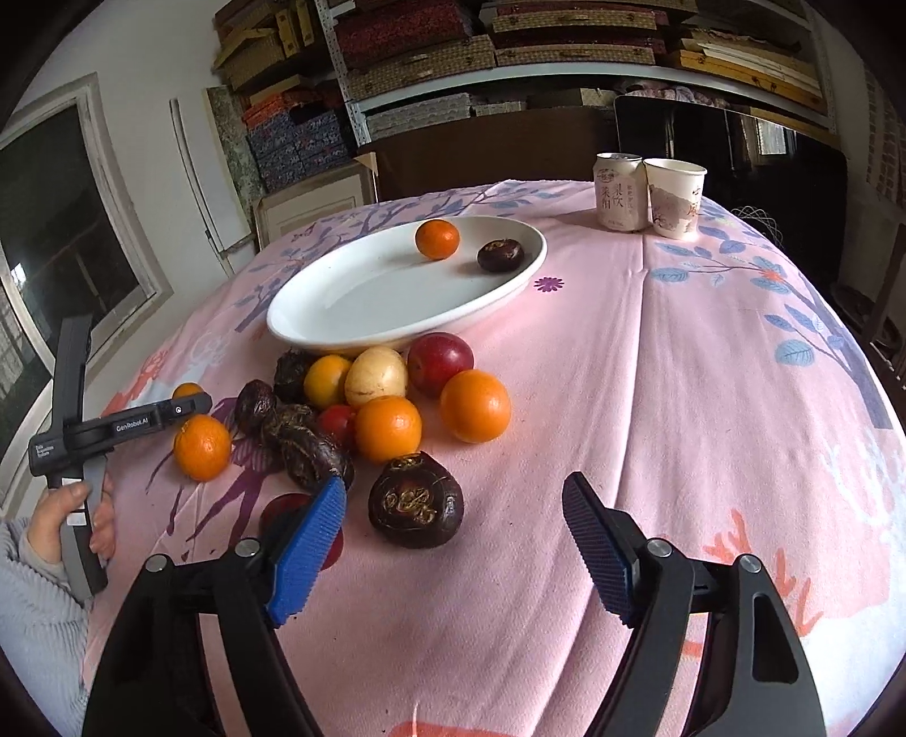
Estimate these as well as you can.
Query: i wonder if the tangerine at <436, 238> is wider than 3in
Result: no
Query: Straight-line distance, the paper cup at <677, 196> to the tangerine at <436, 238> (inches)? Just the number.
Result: 10.3
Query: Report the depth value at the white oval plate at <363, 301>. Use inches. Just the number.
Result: 12.4
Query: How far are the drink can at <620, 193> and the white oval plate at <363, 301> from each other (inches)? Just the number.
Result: 11.8
